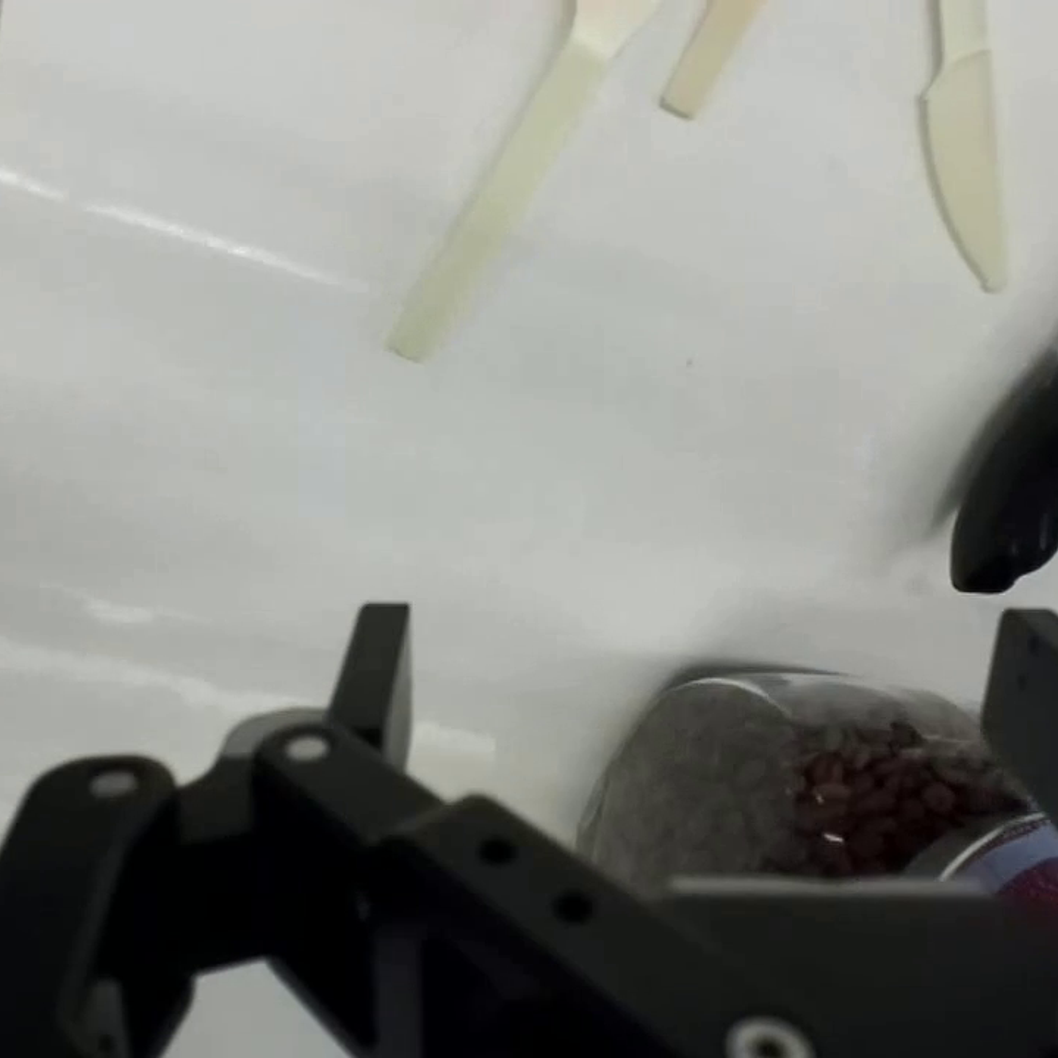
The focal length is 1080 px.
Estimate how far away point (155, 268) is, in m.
0.270
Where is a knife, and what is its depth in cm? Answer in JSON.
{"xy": [967, 171], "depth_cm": 27.7}
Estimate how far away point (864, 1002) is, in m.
0.083
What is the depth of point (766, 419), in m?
0.312
